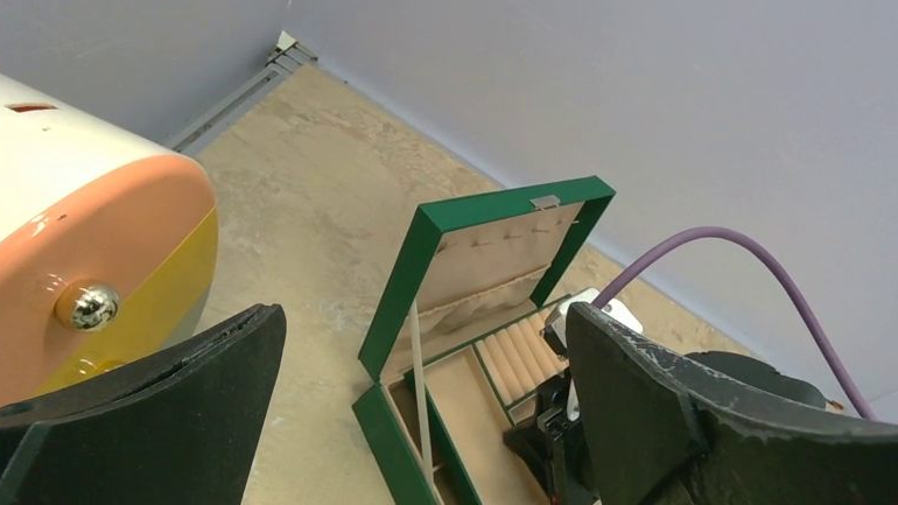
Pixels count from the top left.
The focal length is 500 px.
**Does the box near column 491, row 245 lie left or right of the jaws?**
For the box near column 491, row 245, it's right.

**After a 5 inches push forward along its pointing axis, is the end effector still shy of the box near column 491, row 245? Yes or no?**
yes

